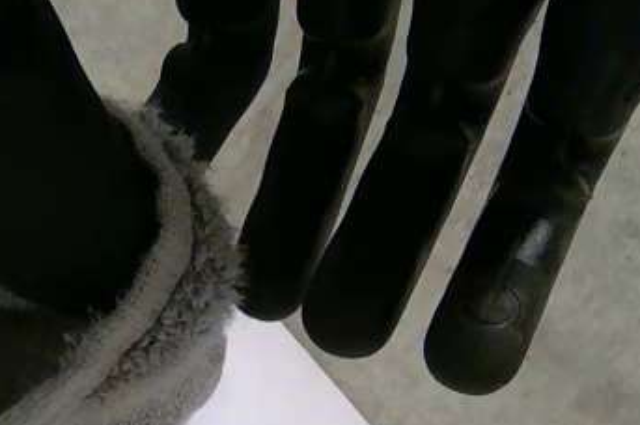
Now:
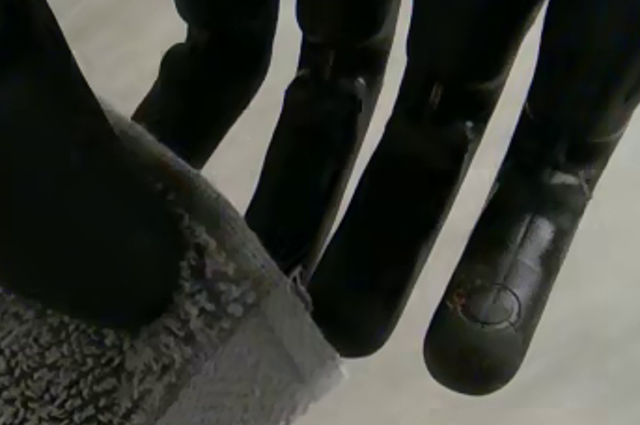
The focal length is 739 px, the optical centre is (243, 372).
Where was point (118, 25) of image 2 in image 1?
out of view
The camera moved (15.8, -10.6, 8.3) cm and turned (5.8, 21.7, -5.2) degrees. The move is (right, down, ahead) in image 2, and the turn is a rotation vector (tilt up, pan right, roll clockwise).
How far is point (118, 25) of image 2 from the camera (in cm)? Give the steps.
Match in image 1: out of view, so can't triangulate
Depth ≈ 56.7 cm
